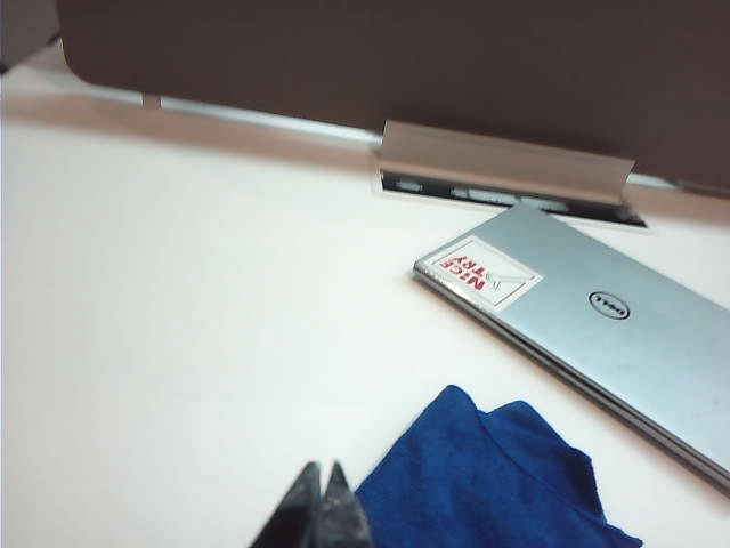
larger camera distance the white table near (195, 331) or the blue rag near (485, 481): white table
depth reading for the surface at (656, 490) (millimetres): 376
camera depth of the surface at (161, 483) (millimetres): 312
